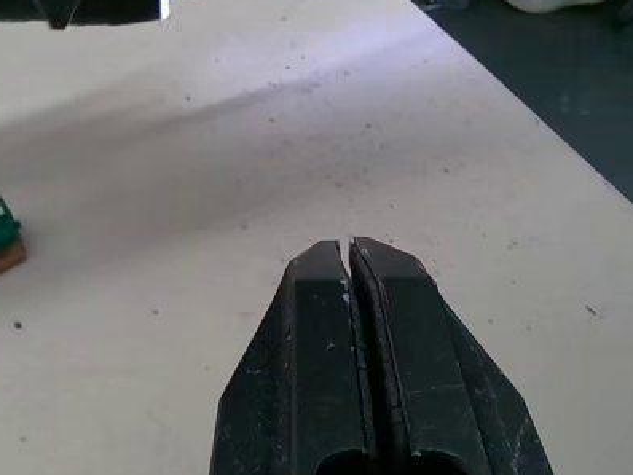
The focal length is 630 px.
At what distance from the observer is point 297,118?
27.6 centimetres

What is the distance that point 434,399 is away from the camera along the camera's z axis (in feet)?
0.214

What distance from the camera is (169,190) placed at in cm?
25.3

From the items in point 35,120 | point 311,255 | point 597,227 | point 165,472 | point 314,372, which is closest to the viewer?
point 314,372

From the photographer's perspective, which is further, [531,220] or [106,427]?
[531,220]

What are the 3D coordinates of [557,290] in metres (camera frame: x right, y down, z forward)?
(0.076, 0.017, 0.204)

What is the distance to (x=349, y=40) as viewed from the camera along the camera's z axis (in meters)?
0.313

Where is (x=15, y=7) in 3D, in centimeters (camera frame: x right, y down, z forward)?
(-11.8, -9.0, 23.5)

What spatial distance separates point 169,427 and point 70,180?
0.417 ft

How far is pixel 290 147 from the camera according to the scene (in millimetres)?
263

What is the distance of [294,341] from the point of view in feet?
0.233

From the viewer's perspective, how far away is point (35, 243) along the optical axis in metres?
0.241

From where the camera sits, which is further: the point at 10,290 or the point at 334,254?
the point at 10,290

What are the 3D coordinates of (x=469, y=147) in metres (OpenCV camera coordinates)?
(0.061, -0.036, 0.252)

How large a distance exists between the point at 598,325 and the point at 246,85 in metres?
0.186

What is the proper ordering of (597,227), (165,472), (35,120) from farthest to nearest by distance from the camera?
(35,120) → (597,227) → (165,472)

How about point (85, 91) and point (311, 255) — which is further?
point (85, 91)

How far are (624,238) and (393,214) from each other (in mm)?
78

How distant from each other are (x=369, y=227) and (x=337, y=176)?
0.100 ft

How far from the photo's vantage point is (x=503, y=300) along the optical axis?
203mm

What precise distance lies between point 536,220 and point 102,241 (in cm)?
16.0

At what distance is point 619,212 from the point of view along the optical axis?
222 mm
